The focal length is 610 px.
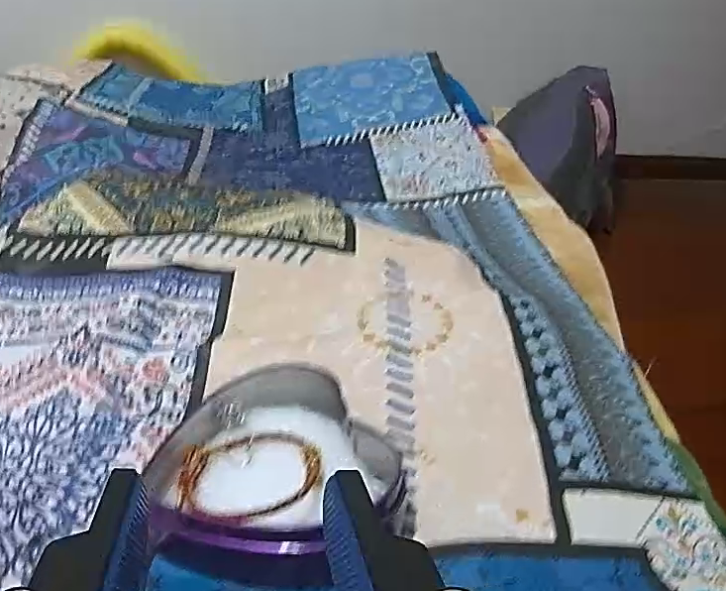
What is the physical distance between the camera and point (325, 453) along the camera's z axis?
0.24m

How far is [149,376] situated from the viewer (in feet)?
1.02

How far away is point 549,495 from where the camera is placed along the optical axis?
0.792 feet

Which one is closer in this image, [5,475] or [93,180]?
[5,475]

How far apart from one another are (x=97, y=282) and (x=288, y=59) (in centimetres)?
121.3

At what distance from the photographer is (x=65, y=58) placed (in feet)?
4.35

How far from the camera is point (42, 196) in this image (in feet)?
1.68

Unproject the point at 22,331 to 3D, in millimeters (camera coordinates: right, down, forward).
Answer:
(-210, 21, 337)

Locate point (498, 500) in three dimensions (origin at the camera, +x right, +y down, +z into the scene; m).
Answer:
(0.059, 0.082, 0.240)

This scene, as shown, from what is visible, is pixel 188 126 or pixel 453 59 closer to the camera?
pixel 188 126

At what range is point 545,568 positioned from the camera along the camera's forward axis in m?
0.21

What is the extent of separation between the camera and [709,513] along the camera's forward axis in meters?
0.24

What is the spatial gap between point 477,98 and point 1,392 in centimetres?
147.4

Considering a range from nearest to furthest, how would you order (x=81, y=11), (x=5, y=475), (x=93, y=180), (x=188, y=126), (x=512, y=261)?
(x=5, y=475), (x=93, y=180), (x=512, y=261), (x=188, y=126), (x=81, y=11)

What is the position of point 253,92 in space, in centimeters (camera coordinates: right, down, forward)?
(-15.2, -30.0, 85.9)

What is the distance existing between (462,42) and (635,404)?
1.35 meters

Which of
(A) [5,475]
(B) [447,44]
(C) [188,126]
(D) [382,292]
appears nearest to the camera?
(A) [5,475]

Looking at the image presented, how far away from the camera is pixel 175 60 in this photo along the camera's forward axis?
4.492ft

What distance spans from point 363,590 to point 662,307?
1.43 meters

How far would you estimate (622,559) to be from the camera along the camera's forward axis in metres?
0.21

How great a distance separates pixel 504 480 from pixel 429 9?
4.563ft

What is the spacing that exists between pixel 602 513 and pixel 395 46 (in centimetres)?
140.3

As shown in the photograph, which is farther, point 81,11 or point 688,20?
point 688,20
